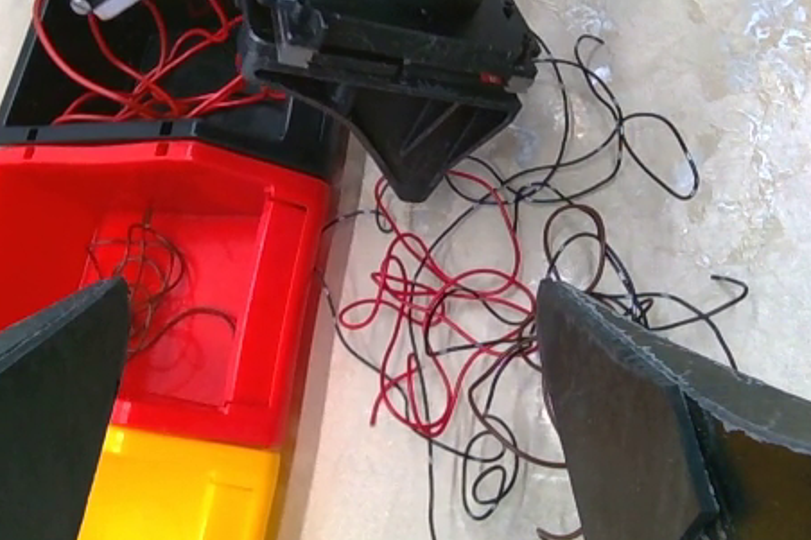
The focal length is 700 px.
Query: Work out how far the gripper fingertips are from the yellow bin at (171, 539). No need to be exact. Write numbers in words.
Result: twenty-five centimetres
